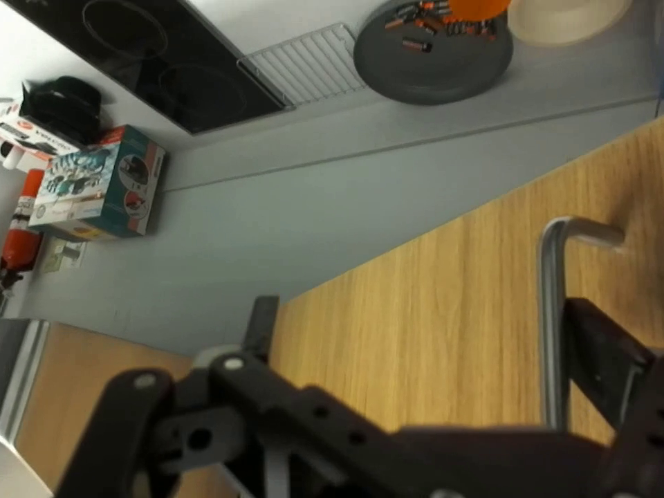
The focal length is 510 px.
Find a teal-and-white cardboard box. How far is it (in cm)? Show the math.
Pixel: (96, 192)
Edge pixels: (83, 239), (116, 129)
Apparent size = √((116 − 83)² + (239 − 129)²) = 115 px
Real size ≈ 29.5 cm
Distance from the camera = focal length × real size / apparent size = 510 × 29.5 / 115 = 130.8 cm
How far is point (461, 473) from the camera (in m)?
0.081
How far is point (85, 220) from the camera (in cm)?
120.1
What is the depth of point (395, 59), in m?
0.865
